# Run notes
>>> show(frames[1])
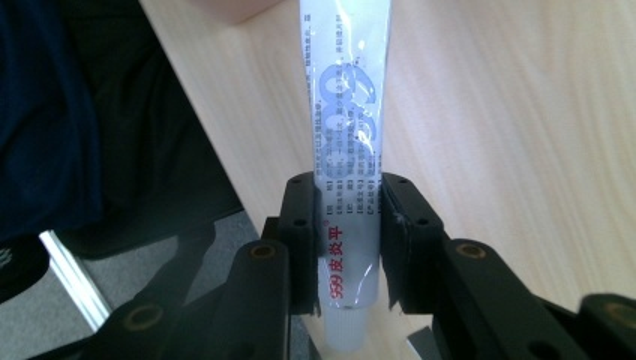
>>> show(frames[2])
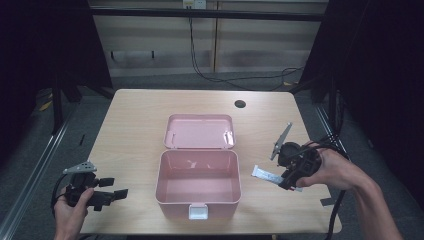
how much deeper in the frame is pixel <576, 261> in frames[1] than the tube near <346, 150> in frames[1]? The distance from the camera to pixel <576, 261> in frames[1] minus the distance to the tube near <346, 150> in frames[1] comes out to 15.9 cm.
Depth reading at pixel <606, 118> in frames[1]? Pixel <606, 118> in frames[1] is at a depth of 22.9 cm.
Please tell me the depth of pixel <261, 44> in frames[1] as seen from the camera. Measured from the camera, pixel <261, 44> in frames[1] is 23.4 cm away.
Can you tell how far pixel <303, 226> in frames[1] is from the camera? Pixel <303, 226> in frames[1] is at a depth of 7.7 cm.
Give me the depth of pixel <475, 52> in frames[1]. By my estimate, pixel <475, 52> in frames[1] is 22.6 cm from the camera.
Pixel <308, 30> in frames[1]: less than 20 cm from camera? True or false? true
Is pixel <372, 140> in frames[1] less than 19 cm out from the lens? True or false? true
